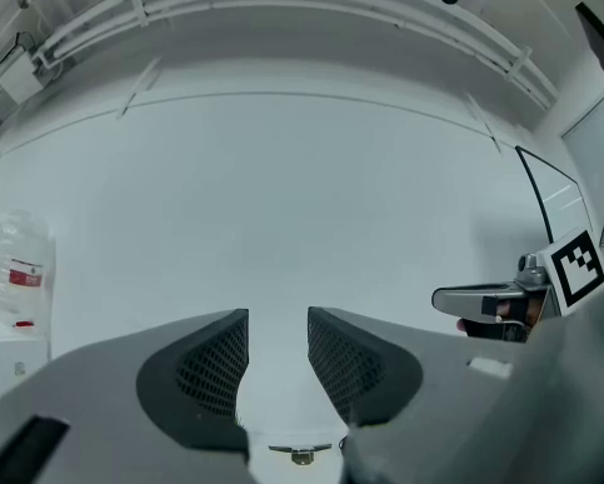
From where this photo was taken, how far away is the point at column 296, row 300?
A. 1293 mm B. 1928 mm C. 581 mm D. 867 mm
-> C.
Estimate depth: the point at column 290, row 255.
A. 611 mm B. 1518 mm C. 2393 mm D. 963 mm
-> A.
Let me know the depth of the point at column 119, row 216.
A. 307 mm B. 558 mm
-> B.
